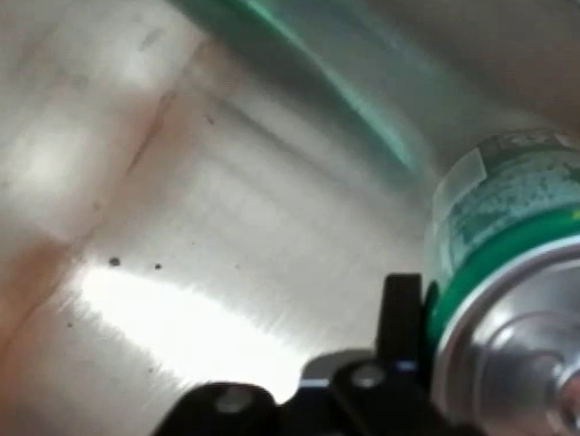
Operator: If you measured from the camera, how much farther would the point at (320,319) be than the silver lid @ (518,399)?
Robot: 9.0 centimetres farther.
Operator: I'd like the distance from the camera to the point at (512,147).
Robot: 19.1 centimetres from the camera.
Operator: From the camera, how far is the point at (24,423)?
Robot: I'd say 23.7 centimetres.
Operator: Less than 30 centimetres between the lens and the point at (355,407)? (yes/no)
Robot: yes
